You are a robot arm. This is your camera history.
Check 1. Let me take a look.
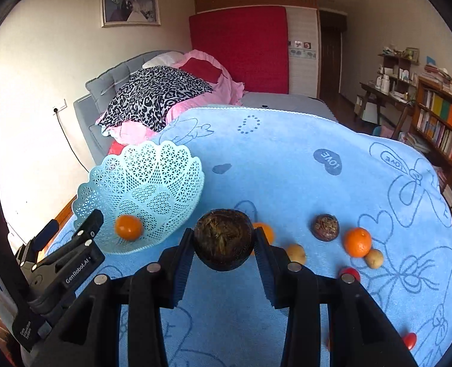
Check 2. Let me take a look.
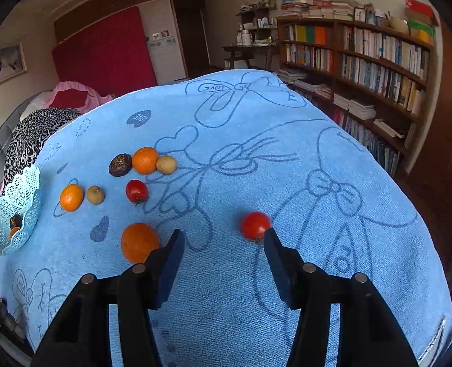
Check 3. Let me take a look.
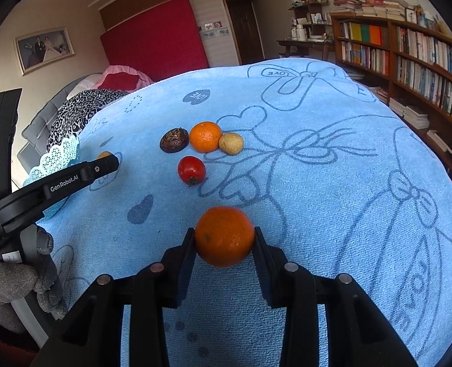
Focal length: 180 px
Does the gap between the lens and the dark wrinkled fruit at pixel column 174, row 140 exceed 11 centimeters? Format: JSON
{"result": true}

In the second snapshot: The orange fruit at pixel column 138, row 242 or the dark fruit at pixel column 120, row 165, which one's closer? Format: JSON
{"result": "orange fruit"}

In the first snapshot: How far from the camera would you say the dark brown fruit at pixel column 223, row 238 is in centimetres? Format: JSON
{"result_cm": 10}

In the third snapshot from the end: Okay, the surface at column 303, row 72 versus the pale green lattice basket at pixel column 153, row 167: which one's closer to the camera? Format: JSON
{"result": "pale green lattice basket at pixel column 153, row 167"}

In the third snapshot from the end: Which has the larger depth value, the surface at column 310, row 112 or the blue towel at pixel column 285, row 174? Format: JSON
{"result": "surface at column 310, row 112"}

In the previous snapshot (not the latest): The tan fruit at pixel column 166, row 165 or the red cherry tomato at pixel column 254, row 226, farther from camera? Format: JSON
{"result": "tan fruit"}

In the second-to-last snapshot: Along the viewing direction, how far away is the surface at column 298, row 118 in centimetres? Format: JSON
{"result_cm": 29}

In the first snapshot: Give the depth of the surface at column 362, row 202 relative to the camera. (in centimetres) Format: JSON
{"result_cm": 24}

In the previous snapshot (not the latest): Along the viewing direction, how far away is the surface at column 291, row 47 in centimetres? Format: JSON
{"result_cm": 149}

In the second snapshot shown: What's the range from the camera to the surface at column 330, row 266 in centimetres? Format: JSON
{"result_cm": 13}

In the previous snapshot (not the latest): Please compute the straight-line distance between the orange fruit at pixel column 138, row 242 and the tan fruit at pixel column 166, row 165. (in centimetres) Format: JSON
{"result_cm": 11}

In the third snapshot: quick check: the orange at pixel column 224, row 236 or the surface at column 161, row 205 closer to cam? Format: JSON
{"result": "orange at pixel column 224, row 236"}

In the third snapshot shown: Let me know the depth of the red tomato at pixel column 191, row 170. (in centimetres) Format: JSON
{"result_cm": 17}

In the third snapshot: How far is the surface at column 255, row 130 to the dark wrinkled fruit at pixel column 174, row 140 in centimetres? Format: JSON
{"result_cm": 10}

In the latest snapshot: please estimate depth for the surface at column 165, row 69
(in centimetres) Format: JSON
{"result_cm": 276}

